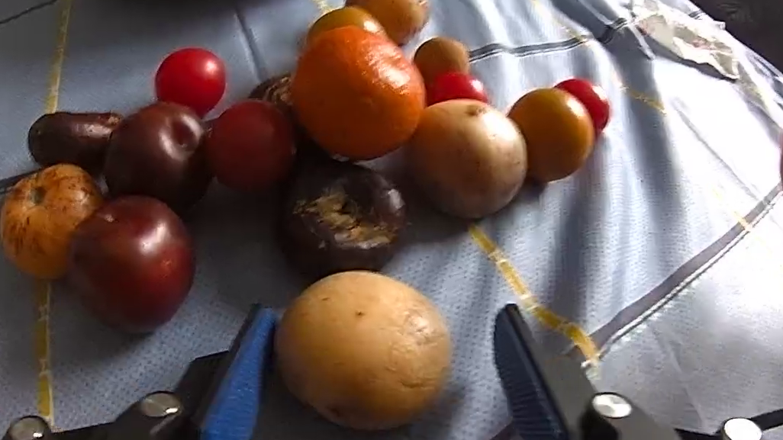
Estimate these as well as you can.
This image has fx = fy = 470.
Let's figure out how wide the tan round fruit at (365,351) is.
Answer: about 4.4 centimetres
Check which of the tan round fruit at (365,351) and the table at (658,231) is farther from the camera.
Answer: the table
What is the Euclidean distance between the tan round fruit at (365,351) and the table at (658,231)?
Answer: about 14.3 centimetres
